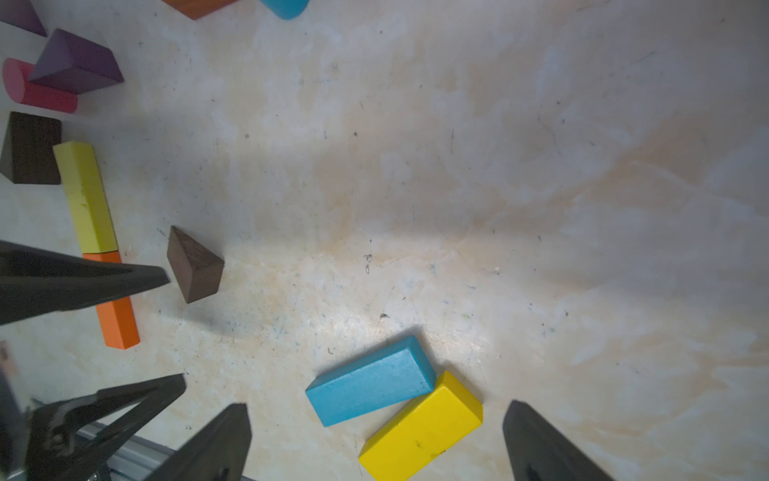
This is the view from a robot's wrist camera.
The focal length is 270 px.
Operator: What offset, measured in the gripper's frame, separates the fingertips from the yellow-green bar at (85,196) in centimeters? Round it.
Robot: left by 26, up by 3 and forward by 17
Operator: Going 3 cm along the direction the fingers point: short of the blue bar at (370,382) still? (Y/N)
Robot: Y.
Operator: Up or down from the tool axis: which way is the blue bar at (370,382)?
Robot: down
